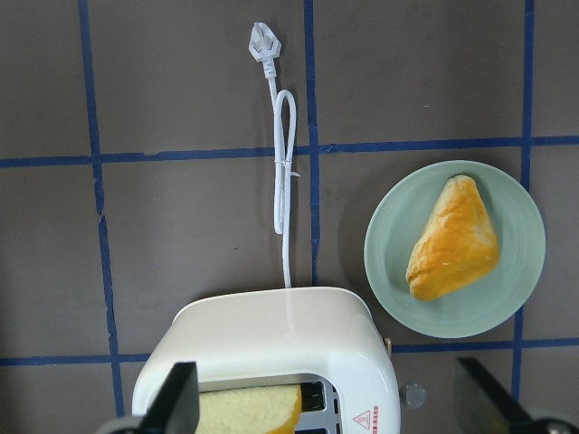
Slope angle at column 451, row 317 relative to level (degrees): 22°
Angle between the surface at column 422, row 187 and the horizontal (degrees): 18°
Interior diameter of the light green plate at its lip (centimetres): 18.8 cm
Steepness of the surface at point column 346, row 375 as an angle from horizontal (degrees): 2°
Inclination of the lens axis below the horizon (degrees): 82°
